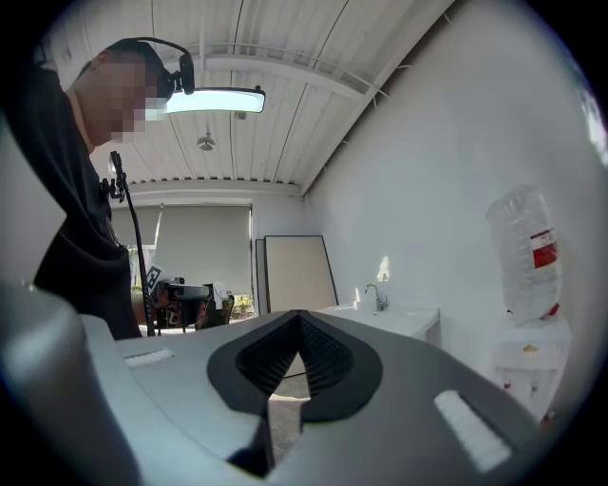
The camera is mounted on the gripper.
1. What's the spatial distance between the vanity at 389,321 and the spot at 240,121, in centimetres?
253.2
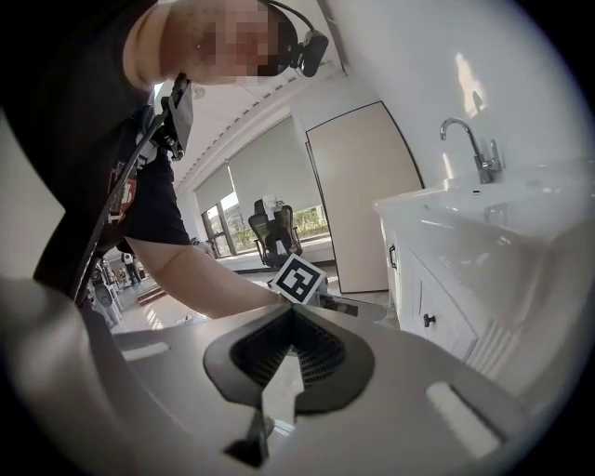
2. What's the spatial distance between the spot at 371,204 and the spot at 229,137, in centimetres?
285.2
